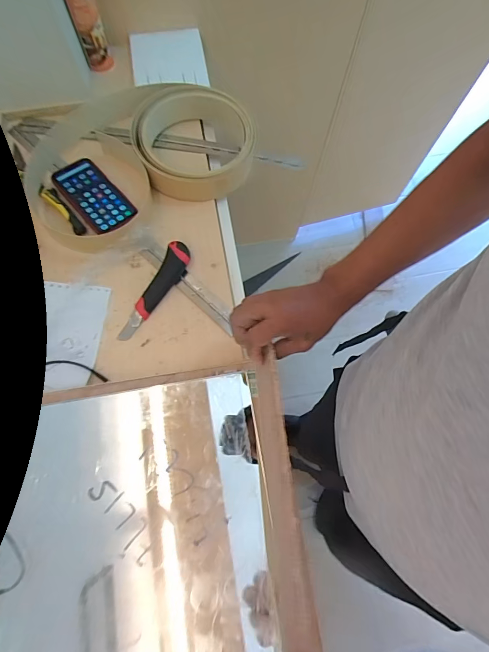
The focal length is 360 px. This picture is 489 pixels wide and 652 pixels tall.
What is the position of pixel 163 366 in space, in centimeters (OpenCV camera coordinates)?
(-12.1, 6.0, 53.4)

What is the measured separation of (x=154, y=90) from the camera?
0.653 m

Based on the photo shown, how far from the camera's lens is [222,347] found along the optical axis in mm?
545

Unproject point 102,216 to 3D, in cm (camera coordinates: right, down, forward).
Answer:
(-23.8, -18.4, 59.7)

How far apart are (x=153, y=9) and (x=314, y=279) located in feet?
3.406

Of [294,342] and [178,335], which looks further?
[178,335]

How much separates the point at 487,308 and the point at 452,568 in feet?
0.538

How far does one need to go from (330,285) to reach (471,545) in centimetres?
27.2

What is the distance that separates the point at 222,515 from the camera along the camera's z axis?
44.3 cm

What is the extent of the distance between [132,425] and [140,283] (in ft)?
0.745

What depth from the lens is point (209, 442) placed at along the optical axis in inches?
18.49

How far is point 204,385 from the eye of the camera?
0.496 m

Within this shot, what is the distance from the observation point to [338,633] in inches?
41.99

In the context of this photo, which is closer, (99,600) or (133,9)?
(133,9)

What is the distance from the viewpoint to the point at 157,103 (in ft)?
2.174

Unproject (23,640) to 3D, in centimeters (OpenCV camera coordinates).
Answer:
(-42.0, 59.9, 67.6)

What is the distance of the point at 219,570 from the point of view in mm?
424

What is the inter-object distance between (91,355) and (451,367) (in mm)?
473

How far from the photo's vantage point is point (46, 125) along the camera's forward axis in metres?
0.686

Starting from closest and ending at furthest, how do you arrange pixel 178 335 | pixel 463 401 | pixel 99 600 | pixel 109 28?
1. pixel 463 401
2. pixel 178 335
3. pixel 109 28
4. pixel 99 600

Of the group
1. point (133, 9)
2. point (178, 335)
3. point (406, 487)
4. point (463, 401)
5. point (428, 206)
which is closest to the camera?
point (463, 401)

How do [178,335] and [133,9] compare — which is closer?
[178,335]

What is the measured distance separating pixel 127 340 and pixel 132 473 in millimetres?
193
